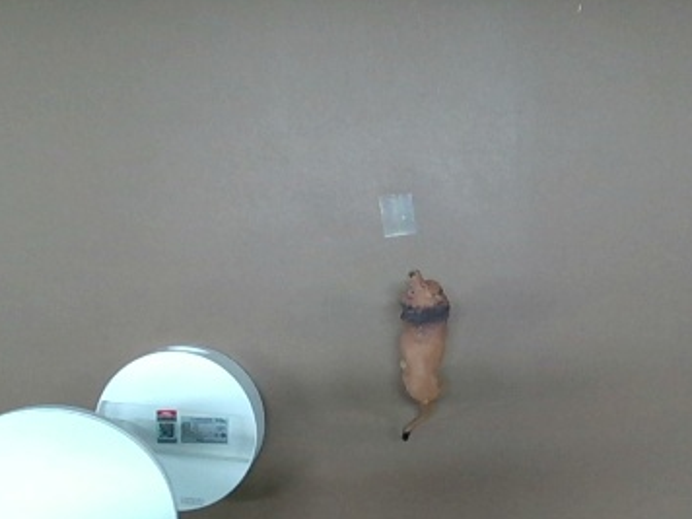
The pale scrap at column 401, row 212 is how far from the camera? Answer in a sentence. That's 0.559 m.
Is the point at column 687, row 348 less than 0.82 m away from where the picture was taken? Yes.
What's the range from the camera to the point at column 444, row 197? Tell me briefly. Roughly 0.557 m.
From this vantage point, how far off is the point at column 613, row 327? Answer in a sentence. It's about 0.554 m away.
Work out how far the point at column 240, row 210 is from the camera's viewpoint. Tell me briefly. Looks like 0.564 m.
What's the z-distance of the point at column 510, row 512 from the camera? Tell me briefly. 0.561 m or so.
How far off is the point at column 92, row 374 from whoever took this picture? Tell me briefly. 0.572 m or so.
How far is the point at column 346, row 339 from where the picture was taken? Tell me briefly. 0.563 m or so.
